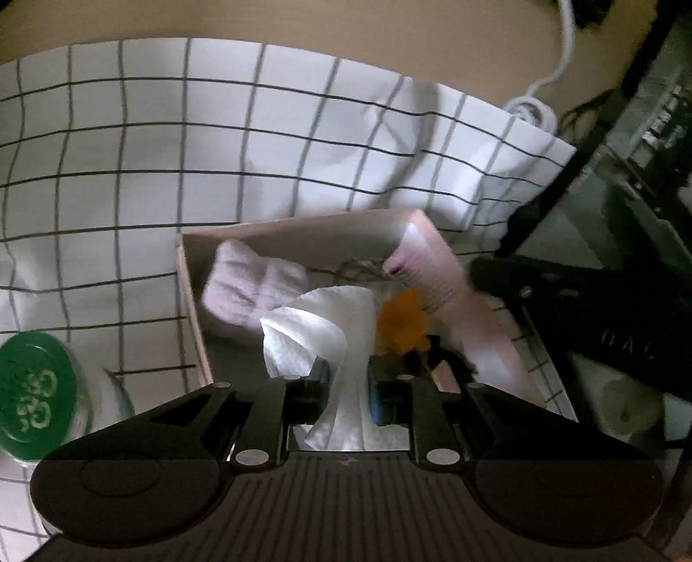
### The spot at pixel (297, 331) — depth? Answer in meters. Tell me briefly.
From the lens, the spot at pixel (297, 331) is about 0.136m away.

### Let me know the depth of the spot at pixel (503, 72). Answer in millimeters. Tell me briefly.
Looking through the camera, the spot at pixel (503, 72) is about 227mm away.

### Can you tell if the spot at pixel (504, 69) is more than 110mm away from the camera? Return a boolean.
true

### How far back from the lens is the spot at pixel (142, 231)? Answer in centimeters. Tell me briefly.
Seen from the camera, the spot at pixel (142, 231) lies at a depth of 18.8cm.

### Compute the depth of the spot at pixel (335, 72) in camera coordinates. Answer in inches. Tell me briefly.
From where the picture was taken, the spot at pixel (335, 72) is about 6.9in away.

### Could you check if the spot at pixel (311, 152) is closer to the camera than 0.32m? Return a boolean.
true

